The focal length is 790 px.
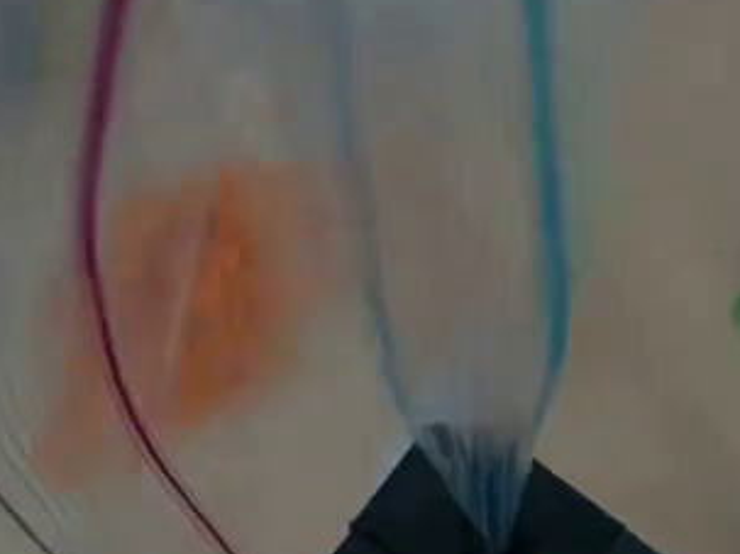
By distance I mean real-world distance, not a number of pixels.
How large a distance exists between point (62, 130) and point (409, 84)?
7.01 inches

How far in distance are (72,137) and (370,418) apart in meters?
0.210

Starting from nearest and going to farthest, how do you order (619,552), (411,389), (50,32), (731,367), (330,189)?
1. (619,552)
2. (731,367)
3. (411,389)
4. (330,189)
5. (50,32)

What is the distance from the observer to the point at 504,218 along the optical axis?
0.291 m

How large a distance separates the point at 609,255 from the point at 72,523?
23.5 centimetres

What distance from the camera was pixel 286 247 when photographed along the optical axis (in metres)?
0.321

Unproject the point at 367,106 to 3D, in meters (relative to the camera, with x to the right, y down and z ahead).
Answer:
(-0.001, -0.069, 0.328)

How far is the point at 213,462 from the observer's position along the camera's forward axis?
0.304 meters

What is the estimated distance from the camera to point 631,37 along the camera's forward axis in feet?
0.966

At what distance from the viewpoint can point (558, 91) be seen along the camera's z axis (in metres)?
0.299

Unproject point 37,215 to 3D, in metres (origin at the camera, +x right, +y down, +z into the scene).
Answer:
(-0.157, -0.028, 0.379)

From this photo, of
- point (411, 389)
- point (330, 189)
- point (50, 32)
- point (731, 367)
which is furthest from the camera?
point (50, 32)

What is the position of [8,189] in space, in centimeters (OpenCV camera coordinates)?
(-17.6, -4.2, 39.3)

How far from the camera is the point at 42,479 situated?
0.332 m

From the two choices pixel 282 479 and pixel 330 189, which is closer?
pixel 282 479

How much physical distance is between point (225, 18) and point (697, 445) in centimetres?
27.2

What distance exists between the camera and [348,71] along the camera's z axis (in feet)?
1.103

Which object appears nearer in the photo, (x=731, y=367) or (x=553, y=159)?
(x=731, y=367)

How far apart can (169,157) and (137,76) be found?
0.169 ft

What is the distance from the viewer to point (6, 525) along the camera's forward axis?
0.331 meters

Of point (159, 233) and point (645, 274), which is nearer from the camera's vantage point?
point (645, 274)

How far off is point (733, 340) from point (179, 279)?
8.39 inches

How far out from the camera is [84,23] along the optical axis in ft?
1.339
